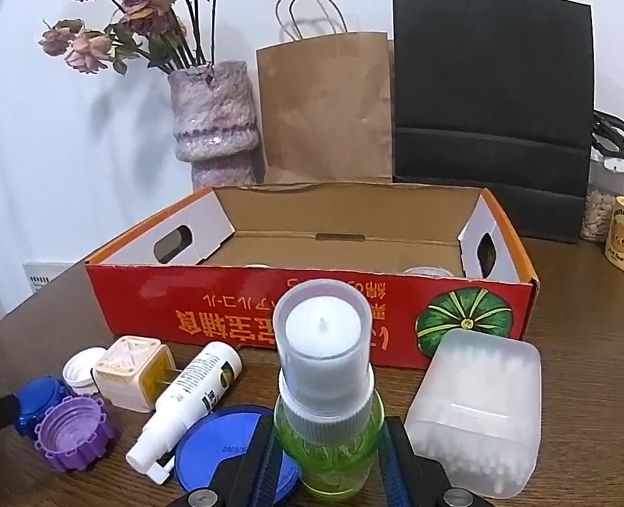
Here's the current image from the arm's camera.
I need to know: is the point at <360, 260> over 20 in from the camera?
Nope
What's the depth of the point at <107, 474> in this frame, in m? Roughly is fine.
0.17
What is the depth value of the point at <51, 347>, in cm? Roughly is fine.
30
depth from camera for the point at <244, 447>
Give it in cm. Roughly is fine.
17
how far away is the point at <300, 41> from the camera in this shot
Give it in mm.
508
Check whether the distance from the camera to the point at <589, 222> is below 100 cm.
Yep
